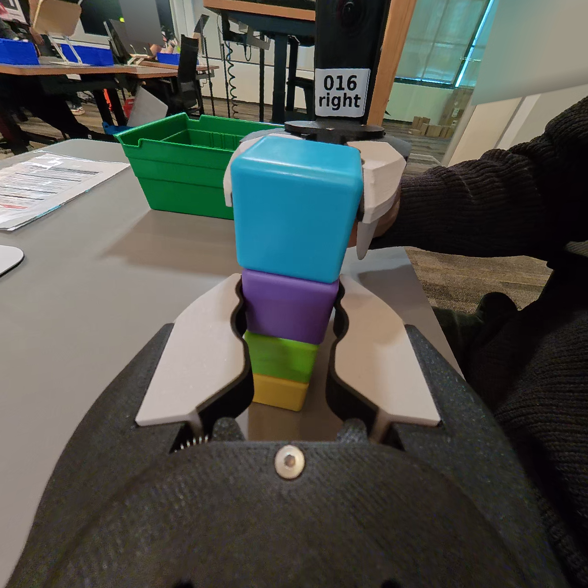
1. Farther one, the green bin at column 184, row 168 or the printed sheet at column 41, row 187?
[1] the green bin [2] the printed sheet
2
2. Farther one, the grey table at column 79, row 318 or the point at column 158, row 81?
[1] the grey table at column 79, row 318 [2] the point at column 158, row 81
2
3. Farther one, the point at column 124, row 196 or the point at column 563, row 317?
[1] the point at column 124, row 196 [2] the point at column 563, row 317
1
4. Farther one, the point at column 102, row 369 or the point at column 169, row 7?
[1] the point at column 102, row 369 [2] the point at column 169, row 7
2
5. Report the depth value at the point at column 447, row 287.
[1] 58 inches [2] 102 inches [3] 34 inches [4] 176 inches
1
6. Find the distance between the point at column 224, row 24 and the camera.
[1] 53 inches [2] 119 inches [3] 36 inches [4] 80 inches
1
